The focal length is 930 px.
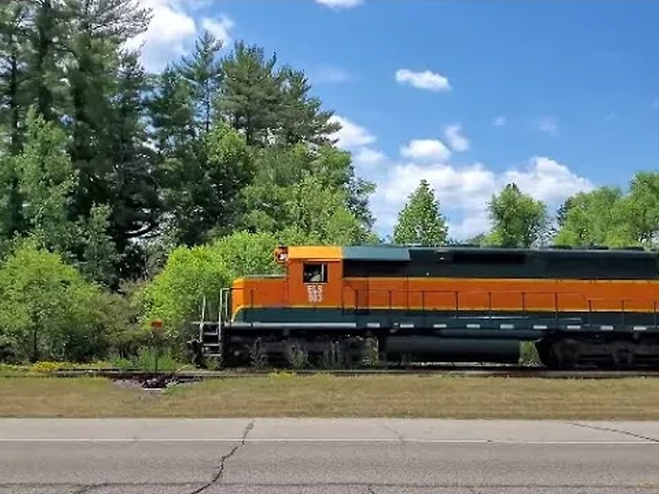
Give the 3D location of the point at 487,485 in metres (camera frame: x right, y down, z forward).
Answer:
(1.49, 2.25, 8.71)

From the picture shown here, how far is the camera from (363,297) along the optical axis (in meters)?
27.1

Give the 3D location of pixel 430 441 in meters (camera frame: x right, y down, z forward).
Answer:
(1.30, 2.49, 11.87)

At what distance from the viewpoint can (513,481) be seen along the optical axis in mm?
8912

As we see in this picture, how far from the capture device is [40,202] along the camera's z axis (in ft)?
145

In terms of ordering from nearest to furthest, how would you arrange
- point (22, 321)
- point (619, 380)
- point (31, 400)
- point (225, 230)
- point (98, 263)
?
point (31, 400), point (619, 380), point (22, 321), point (98, 263), point (225, 230)

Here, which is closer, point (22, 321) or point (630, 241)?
point (22, 321)

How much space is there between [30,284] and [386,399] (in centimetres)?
1986

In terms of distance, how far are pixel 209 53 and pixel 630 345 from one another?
44301 mm

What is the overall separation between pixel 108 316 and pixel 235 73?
112 feet

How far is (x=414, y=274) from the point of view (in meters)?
27.3

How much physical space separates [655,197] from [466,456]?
55.8 m

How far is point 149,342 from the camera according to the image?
3383cm

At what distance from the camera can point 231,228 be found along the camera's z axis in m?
54.2

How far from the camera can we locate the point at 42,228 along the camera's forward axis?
144 ft

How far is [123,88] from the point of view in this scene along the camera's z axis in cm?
5459

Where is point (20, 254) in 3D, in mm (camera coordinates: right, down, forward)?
(-11687, 299, 35390)

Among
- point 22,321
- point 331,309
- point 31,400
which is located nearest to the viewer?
point 31,400

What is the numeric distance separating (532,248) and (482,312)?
2.49 m

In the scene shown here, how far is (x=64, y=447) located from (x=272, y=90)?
57.4m

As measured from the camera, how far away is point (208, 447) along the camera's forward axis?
36.6ft

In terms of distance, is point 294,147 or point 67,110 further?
point 294,147

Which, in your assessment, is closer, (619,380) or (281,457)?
(281,457)
